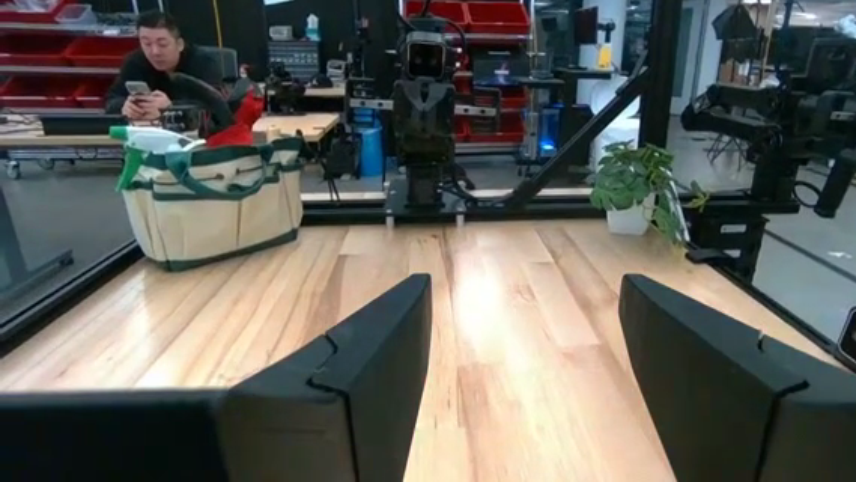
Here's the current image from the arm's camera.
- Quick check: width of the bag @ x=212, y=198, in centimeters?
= 13.5
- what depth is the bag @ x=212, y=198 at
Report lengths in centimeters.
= 56.3
